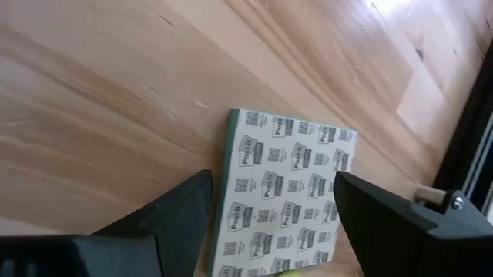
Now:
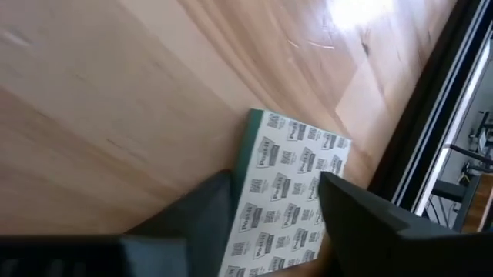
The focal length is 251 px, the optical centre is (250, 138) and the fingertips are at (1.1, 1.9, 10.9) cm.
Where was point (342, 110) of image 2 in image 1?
[403, 110]
